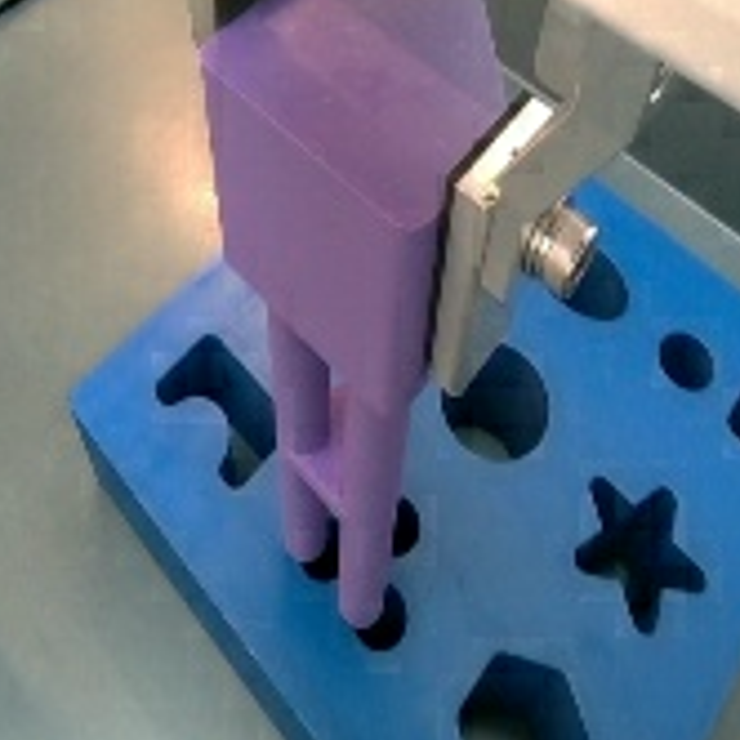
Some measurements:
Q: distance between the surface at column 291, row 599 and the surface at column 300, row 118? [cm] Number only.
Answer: 14.4
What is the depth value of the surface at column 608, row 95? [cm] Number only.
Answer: 9.5
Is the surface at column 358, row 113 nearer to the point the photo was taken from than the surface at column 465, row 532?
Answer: Yes.
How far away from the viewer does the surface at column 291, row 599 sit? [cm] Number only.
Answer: 23.1
